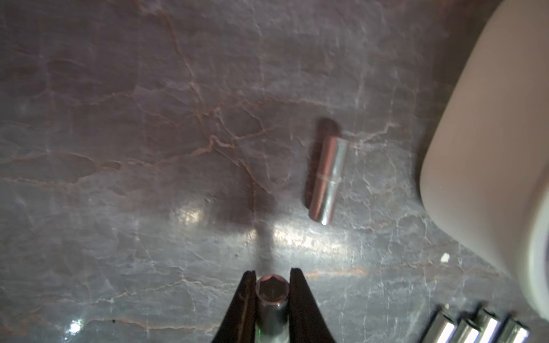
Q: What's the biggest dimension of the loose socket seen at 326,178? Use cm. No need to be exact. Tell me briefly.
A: Somewhere around 5 cm.
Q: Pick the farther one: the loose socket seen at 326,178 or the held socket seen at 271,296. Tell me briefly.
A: the loose socket
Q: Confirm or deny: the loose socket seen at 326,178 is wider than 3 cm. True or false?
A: False
